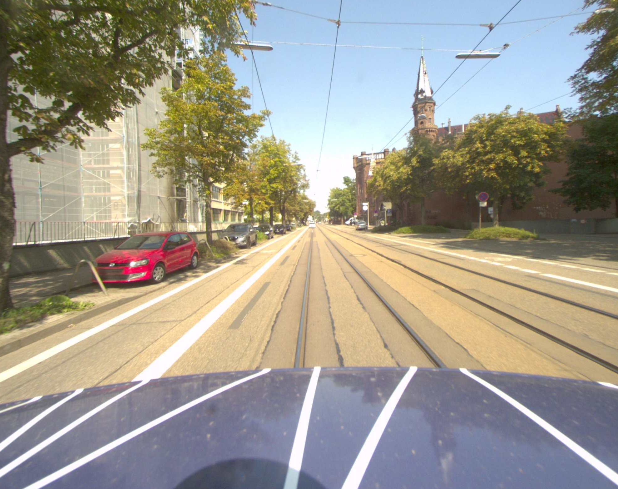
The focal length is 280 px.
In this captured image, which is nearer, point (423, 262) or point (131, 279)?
point (131, 279)

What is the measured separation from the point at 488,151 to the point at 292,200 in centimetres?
4353

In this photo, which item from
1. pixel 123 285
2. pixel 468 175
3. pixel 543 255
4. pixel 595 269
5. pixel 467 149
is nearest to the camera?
pixel 123 285

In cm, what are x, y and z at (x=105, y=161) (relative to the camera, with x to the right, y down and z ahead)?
(-1570, -646, 2214)

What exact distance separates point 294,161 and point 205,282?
28.9 m

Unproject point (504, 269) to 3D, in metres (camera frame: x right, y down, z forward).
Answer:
(6.08, 0.75, 8.70)

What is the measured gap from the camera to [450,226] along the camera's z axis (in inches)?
1383

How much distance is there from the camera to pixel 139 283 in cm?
776

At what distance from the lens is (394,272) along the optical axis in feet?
28.7

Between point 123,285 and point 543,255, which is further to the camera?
point 543,255

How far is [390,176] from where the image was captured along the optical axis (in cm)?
3058

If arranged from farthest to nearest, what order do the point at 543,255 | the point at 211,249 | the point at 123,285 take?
the point at 211,249
the point at 543,255
the point at 123,285

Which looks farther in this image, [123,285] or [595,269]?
[595,269]

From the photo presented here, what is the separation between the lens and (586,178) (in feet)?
74.6

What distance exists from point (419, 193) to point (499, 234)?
13.3m

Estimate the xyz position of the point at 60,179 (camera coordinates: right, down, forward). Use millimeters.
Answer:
(-16217, -4251, 18881)

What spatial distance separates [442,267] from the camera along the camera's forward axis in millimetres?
9419

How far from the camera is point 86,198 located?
20.8 m

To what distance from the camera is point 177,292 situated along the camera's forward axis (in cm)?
783

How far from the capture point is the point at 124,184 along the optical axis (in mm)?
22203

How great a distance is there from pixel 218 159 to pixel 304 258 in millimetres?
8020

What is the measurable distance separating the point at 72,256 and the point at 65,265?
41 cm

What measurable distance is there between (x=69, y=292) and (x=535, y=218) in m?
44.4
